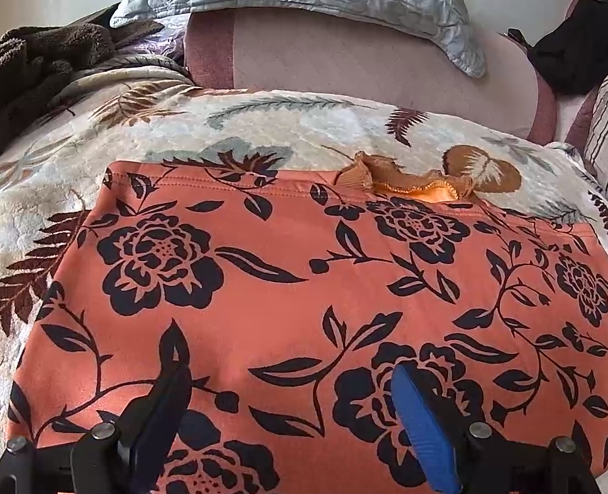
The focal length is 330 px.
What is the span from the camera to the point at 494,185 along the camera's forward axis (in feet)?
1.143

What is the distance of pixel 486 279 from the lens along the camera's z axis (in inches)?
7.45

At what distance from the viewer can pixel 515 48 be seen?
1.686 feet

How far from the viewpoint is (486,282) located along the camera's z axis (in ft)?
0.616

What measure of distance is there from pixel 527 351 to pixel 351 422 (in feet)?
0.378

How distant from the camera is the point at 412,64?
1.608 ft

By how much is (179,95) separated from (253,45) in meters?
0.161

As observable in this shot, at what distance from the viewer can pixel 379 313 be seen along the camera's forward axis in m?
0.163

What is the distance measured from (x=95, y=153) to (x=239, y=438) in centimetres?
32.7

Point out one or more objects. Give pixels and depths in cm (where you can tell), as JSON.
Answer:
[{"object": "pink headboard cushion", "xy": [342, 70], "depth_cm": 50.4}, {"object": "black garment", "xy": [602, 39]}]

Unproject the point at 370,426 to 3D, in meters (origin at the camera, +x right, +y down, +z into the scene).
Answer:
(0.028, 0.073, 0.116)

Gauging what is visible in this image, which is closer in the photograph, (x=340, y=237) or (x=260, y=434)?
(x=260, y=434)

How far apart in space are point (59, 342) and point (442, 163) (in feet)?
1.304

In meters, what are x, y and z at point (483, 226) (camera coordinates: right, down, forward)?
(0.142, -0.019, 0.229)

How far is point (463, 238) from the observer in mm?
214

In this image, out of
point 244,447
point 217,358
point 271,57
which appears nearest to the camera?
point 244,447

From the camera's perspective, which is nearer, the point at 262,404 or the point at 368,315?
the point at 262,404

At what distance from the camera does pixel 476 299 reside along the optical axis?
0.177 m
